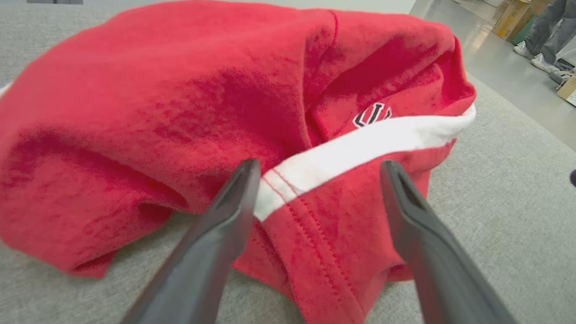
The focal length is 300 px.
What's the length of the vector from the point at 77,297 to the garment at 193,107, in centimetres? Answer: 7.6 centimetres
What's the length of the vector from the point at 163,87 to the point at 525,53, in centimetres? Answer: 321.5 centimetres
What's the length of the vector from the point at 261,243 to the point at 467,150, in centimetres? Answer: 23.5 centimetres
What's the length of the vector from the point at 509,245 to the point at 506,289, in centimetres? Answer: 4.0 centimetres
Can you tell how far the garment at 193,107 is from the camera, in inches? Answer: 3.5 inches
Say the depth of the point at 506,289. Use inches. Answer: 6.7 inches
